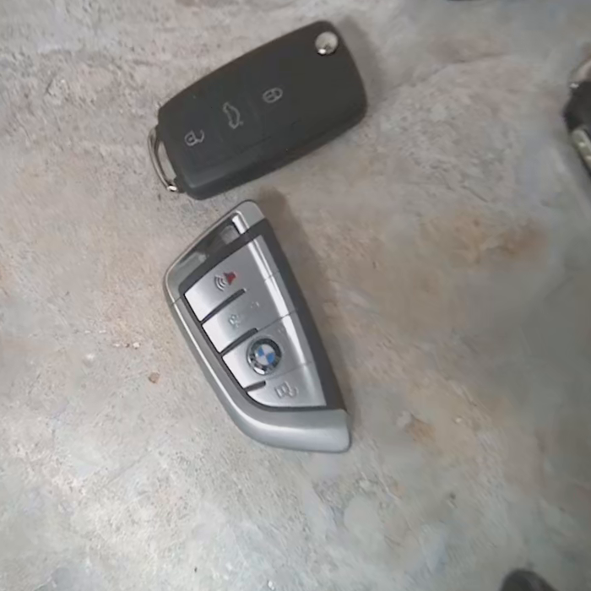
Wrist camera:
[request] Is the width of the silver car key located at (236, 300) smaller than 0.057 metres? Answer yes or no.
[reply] Yes
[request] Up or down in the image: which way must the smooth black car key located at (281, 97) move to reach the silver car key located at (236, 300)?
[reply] down
